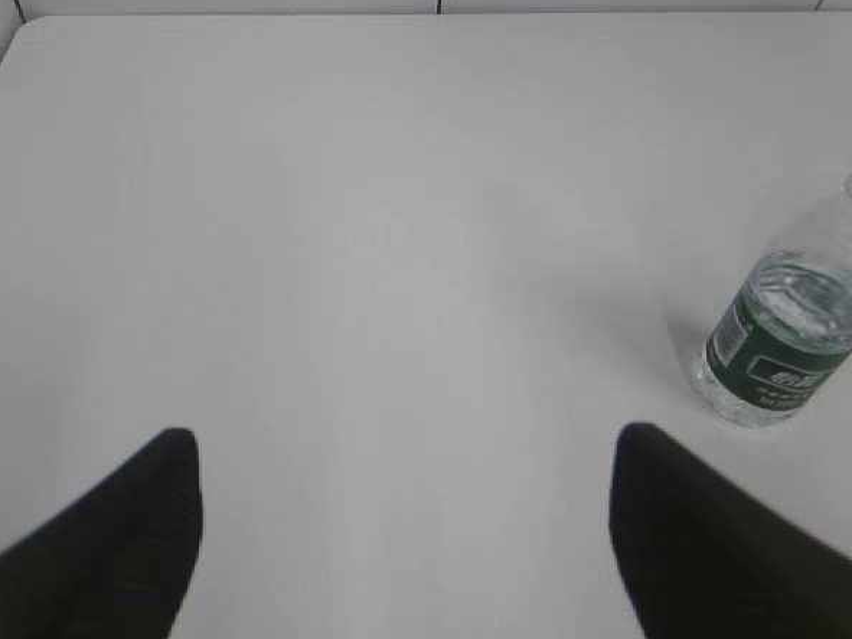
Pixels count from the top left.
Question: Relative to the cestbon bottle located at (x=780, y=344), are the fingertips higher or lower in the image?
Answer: lower

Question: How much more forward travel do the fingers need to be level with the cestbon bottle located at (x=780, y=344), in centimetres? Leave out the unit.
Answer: 21.7

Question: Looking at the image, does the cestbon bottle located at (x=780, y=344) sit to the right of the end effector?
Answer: yep

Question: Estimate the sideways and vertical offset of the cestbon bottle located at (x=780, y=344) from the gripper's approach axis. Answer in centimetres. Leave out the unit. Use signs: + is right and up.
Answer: [18.7, -8.5]

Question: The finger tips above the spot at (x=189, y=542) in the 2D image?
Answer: yep

